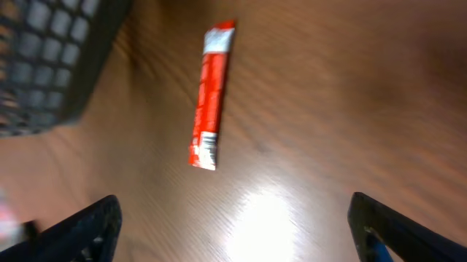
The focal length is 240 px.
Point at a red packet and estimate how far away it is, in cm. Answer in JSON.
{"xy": [220, 35], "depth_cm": 24.7}
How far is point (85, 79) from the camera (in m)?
0.348
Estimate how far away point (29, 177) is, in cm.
48.2
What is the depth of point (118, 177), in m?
0.338
